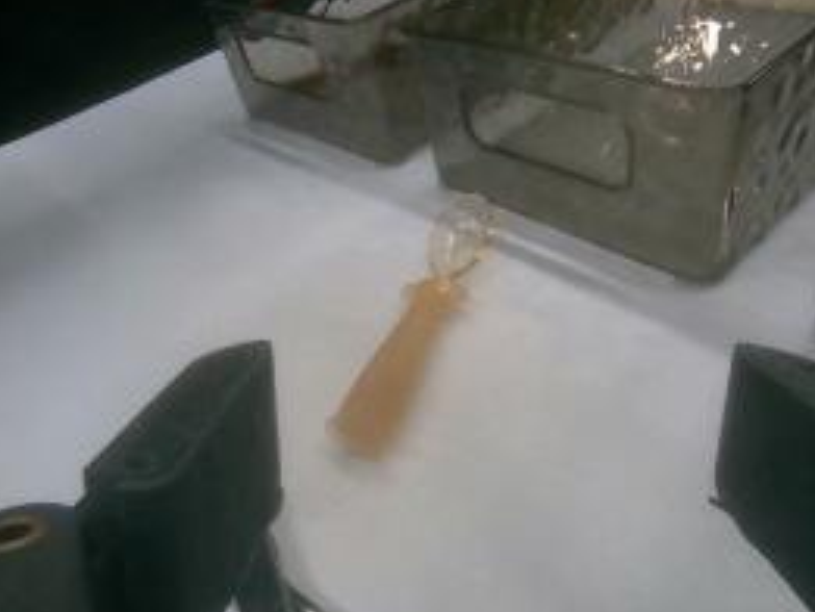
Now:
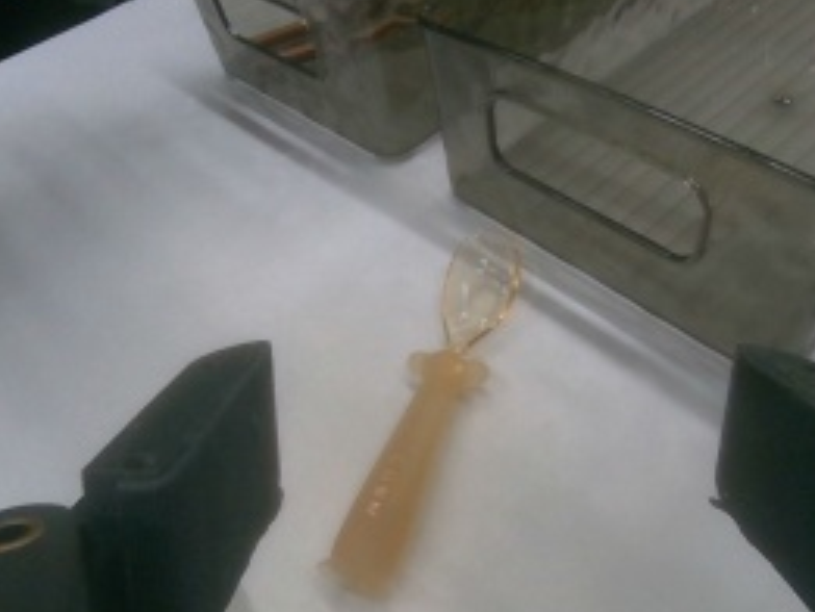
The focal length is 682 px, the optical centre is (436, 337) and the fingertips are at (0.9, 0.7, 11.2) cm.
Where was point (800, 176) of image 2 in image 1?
[691, 86]
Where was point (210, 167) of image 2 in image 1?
[233, 184]
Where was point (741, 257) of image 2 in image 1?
[661, 176]
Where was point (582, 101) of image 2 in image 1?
[532, 69]
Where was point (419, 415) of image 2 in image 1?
[409, 326]
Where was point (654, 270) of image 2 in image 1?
[600, 209]
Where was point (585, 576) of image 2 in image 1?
[551, 430]
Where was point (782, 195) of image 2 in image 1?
[681, 108]
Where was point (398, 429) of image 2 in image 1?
[392, 333]
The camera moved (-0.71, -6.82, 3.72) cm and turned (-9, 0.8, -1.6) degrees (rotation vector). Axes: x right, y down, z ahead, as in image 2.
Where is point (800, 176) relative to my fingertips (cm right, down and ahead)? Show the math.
Match in image 1: (691, 86)
Lens distortion: small
With the camera's turn undone = (691, 86) rotated by (9, -0.8, 1.6) degrees = (707, -35)
Disparity in y = -35 − 176 = -211 px
Pixels from centre = -35 − 337 = -372 px
Depth = (focal length × move down − pixels from centre × move ahead) / disparity = (682 × (-6.82) − (-372) × 3.72) / (-211) = (-4651.24 − (-1383.84)) / (-211) = -3267.4 / (-211) = 15.5 cm
Right of the camera = (x − centre x) × depth / focal length = (800 − 436) × 15.5 / 682 = 8.3 cm
Down from the camera = (y − centre y) × depth / focal length = (176 − 337) × 15.5 / 682 = -3.7 cm
From the fingertips = (right, down, depth) − fingertips = (8.3, -3.7, 15.5) − (0.9, 0.7, 11.2) = (7.4, -4.4, 4.3) cm
Between the fingers? no
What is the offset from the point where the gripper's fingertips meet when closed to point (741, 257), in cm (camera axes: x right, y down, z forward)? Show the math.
Match in image 1: (661, 176)
Lens distortion: small
With the camera's turn undone = (661, 176) rotated by (9, -0.8, 1.6) degrees = (668, 65)
Disparity in y = 65 − 257 = -192 px
Pixels from centre = 65 − 337 = -272 px
Depth = (focal length × move down − pixels from centre × move ahead) / disparity = (682 × (-6.82) − (-272) × 3.72) / (-192) = (-4651.24 − (-1011.84)) / (-192) = -3639.4 / (-192) = 19.0 cm
Right of the camera = (x − centre x) × depth / focal length = (741 − 436) × 19.0 / 682 = 8.5 cm
Down from the camera = (y − centre y) × depth / focal length = (257 − 337) × 19.0 / 682 = -2.2 cm
From the fingertips = (right, down, depth) − fingertips = (8.5, -2.2, 19.0) − (0.9, 0.7, 11.2) = (7.6, -2.9, 7.8) cm
Between the fingers? no
